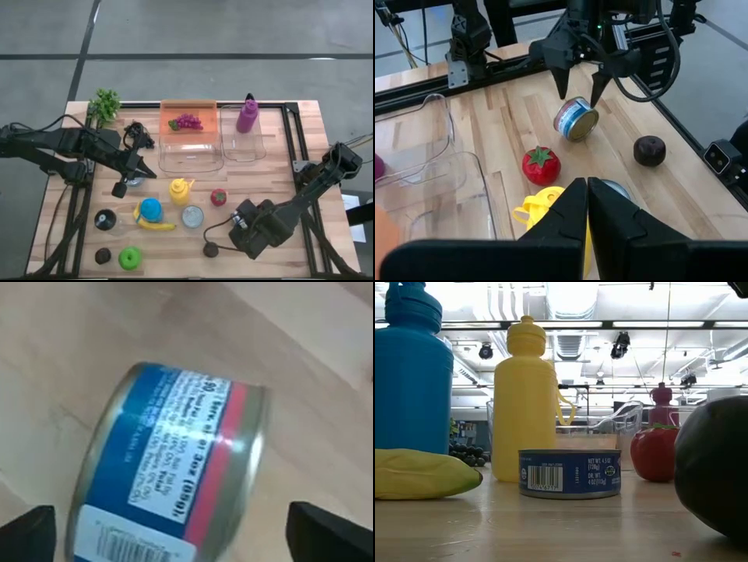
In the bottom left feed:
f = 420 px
range to the surface at (371,313) (centimetres): 20
range to the tin can near (163,490) (centimetres): 11
range to the surface at (75,548) (centimetres): 11
range to the surface at (194,357) (centimetres): 19
range to the surface at (320,360) (centimetres): 20
